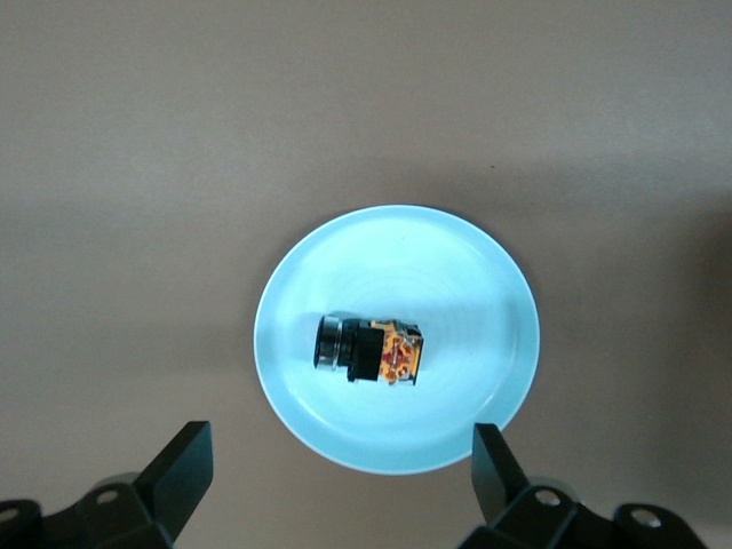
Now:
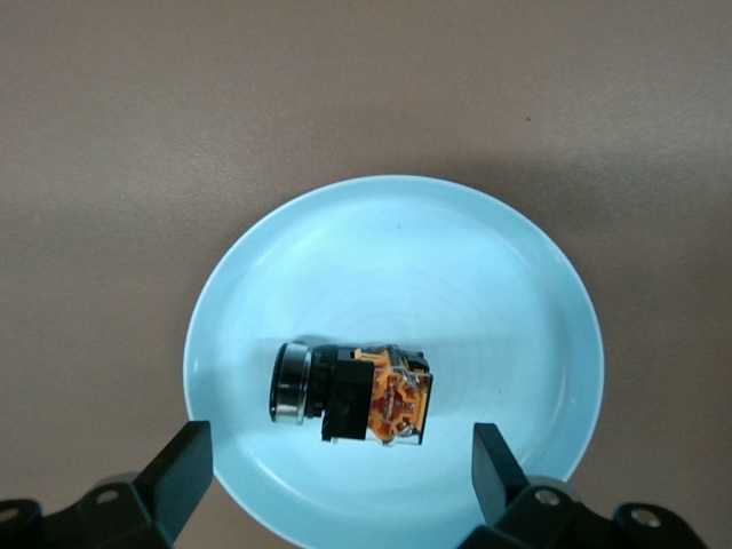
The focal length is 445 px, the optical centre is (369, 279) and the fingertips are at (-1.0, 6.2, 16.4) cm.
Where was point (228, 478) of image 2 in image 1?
[281, 409]
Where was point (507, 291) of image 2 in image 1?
[476, 284]
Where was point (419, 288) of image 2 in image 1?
[416, 280]
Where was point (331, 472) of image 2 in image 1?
[351, 407]
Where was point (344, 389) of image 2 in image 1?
[364, 346]
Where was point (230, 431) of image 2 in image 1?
[283, 377]
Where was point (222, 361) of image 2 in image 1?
[278, 328]
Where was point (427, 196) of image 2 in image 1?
[423, 218]
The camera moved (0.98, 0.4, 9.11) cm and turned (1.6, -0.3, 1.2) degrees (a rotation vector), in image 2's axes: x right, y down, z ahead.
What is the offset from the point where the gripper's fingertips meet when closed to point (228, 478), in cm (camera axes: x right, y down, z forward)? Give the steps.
In image 1: (281, 409)
Lens distortion: small
Corrected for the turn = (281, 409) rotated by (-1.6, 0.3, -1.2) degrees = (286, 424)
Parallax in x = 286 - 228 = 58 px
Pixels from centre = 286 - 369 = -83 px
Depth = (focal length × move right - pixels from centre × move ahead) / parallax = (445 × 0.98 - (-83) × 9.11) / 58 = (436.1 - (-756.13)) / 58 = 1192.23 / 58 = 20.6 cm
Right of the camera ≈ -6.6 cm
Down from the camera ≈ 9.3 cm
From the fingertips = (right, down, depth) - fingertips = (-6.6, 9.3, 20.6) - (-1.0, 6.2, 16.4) = (-5.6, 3.1, 4.2) cm
If I closed now, would that point be between the fingertips? no
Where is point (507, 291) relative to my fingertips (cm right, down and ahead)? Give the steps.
In image 1: (476, 284)
Lens distortion: small
Corrected for the turn = (476, 284) rotated by (-1.6, 0.3, -1.2) degrees = (479, 294)
Parallax in x = 479 - 507 = -28 px
Pixels from centre = 479 - 369 = 110 px
Depth = (focal length × move right - pixels from centre × move ahead) / parallax = (445 × 0.98 - 110 × 9.11) / (-28) = (436.1 - 1002.1) / (-28) = -566 / (-28) = 20.2 cm
Right of the camera = (x - centre x) × depth / focal length = (507 - 369) × 20.2 / 445 = 6.3 cm
Down from the camera = (y - centre y) × depth / focal length = (291 - 279) × 20.2 / 445 = 0.5 cm
From the fingertips = (right, down, depth) - fingertips = (6.3, 0.5, 20.2) - (-1.0, 6.2, 16.4) = (7.3, -5.7, 3.8) cm
If I closed now, would that point be between the fingertips? no
